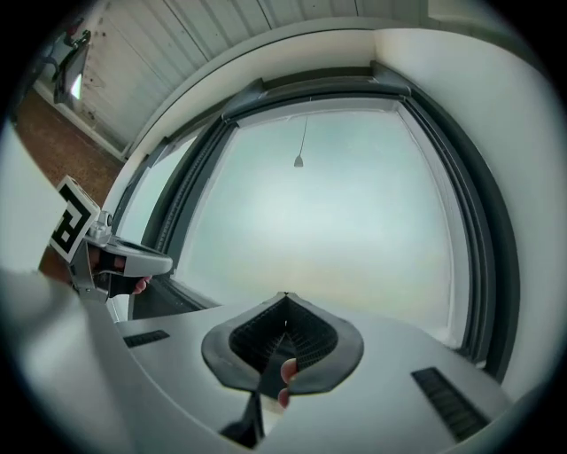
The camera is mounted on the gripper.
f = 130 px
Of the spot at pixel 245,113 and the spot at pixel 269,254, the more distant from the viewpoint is the spot at pixel 245,113.
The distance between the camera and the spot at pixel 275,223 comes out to 0.325m.
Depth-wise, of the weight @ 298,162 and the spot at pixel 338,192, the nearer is the spot at pixel 338,192.
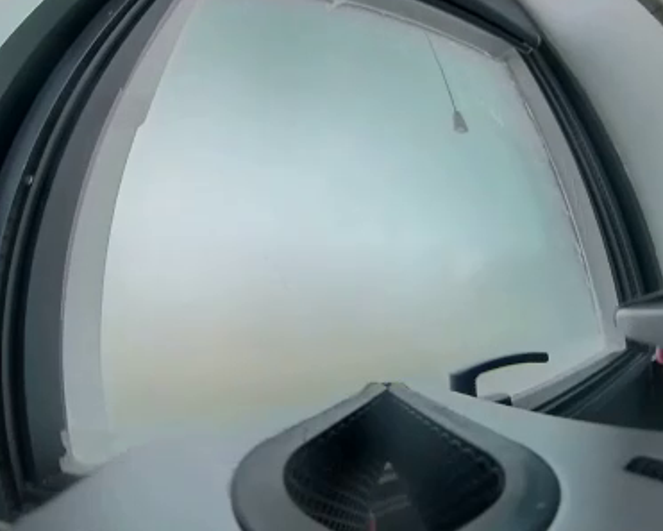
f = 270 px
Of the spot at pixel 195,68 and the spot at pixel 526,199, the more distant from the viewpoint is the spot at pixel 526,199.
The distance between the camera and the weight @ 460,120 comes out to 0.389m.
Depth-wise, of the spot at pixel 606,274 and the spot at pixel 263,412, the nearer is the spot at pixel 263,412.
